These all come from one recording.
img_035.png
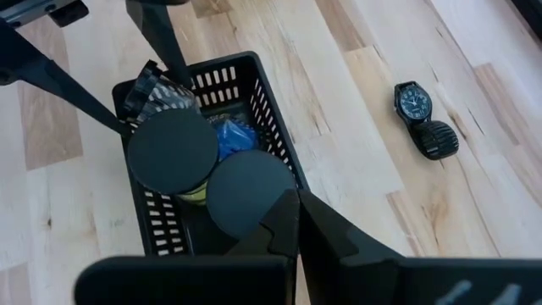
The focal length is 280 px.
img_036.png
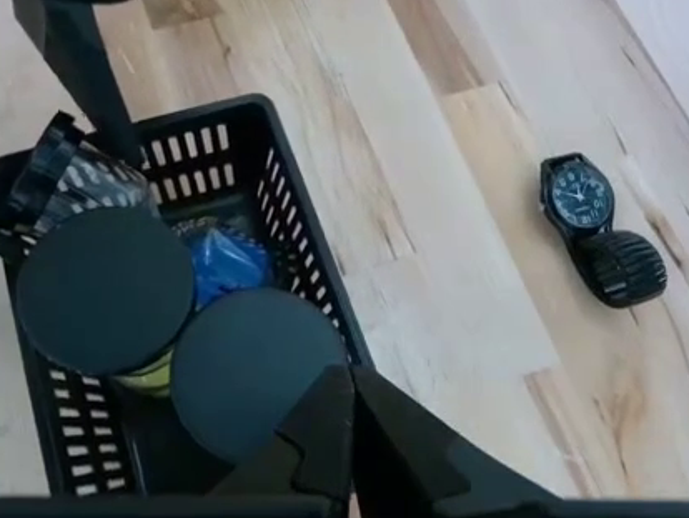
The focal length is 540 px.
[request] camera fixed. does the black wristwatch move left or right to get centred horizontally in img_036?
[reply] left
